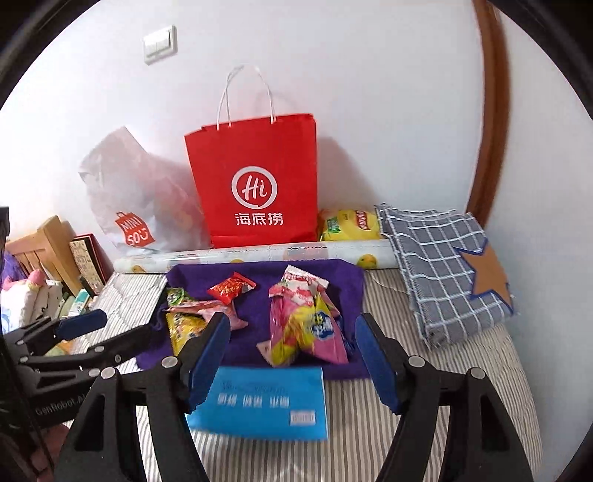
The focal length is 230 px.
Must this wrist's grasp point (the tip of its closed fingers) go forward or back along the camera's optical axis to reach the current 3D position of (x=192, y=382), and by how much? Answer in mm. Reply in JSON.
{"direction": "back", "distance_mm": 62}

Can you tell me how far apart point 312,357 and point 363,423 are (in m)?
0.116

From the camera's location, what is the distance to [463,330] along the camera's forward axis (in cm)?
28.0

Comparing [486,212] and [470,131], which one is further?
[486,212]

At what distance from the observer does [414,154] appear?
449mm

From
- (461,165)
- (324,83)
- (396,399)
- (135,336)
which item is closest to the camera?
(396,399)

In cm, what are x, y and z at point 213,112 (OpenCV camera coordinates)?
(-17.3, -31.8, 40.4)

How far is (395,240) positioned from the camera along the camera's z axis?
0.391 m

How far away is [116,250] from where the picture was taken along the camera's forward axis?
64.9 centimetres

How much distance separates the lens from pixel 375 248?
1.386ft

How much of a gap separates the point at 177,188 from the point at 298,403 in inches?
18.27

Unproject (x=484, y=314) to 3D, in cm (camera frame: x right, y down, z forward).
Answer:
(34.3, 10.1, 28.9)

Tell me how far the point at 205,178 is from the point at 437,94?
55.0 cm

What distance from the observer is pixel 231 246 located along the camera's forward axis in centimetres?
47.8

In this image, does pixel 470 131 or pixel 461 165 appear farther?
pixel 461 165

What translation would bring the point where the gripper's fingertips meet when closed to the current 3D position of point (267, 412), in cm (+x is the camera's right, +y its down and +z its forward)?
(-2.7, 12.4, 6.9)

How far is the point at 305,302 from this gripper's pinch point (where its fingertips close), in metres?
0.159

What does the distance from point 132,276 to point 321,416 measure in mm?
507

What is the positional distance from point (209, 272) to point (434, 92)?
64.0cm

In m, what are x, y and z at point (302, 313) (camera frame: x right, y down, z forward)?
(0.011, 0.068, 0.275)

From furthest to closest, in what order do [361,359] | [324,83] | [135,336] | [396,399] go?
1. [324,83]
2. [361,359]
3. [135,336]
4. [396,399]

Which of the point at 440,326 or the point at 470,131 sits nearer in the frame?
the point at 440,326

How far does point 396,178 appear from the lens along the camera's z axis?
493 mm

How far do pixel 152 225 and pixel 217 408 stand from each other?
36.9 centimetres

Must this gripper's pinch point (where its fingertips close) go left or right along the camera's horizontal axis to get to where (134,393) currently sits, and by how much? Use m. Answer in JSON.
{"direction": "left", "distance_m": 0.060}

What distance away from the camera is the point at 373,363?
0.087 m

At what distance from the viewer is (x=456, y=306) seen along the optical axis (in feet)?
1.023
